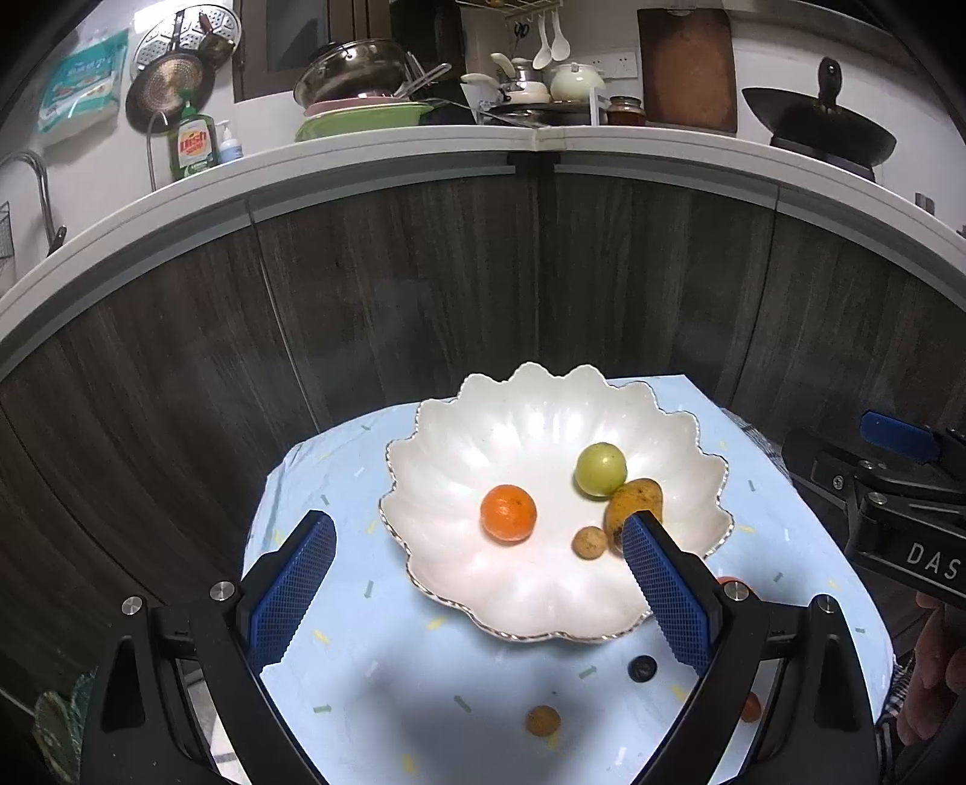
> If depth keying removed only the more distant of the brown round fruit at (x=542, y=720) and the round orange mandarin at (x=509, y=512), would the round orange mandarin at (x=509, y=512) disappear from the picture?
yes
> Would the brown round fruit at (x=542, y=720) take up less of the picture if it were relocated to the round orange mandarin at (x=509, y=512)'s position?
yes
